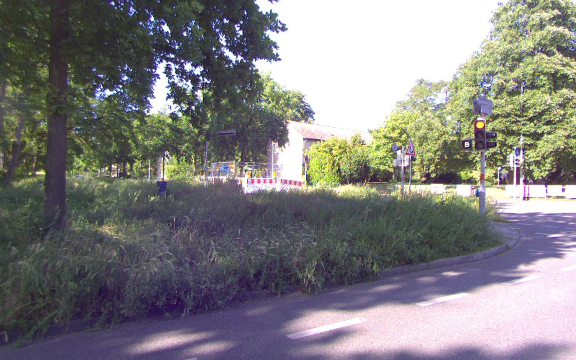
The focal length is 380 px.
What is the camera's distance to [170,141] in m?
37.5

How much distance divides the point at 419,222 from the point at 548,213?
12.0m

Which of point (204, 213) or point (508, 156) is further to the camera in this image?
point (508, 156)

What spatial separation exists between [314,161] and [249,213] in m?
39.6

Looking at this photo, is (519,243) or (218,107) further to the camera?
(519,243)

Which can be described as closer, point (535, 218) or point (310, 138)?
point (535, 218)

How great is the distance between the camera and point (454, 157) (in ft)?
113

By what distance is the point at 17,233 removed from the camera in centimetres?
533

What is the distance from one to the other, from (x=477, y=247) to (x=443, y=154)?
86.9ft

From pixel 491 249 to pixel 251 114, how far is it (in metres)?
25.5

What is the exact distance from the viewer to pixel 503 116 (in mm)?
29751

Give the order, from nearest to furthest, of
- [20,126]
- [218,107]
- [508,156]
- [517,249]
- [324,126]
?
1. [218,107]
2. [517,249]
3. [20,126]
4. [508,156]
5. [324,126]

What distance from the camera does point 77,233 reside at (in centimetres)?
582

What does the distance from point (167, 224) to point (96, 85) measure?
3199 millimetres

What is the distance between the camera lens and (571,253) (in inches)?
317

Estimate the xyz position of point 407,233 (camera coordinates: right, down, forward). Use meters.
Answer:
(2.14, 0.92, 7.11)

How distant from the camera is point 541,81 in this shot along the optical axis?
2928cm

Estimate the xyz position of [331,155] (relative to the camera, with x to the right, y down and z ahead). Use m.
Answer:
(5.36, -2.92, 48.19)

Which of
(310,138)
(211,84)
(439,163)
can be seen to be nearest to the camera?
(211,84)

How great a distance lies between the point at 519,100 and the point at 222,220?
2853 cm

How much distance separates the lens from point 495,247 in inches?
338

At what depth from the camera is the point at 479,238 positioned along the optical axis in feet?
29.0

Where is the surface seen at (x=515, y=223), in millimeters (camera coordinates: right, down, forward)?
(7426, 1349, 13241)
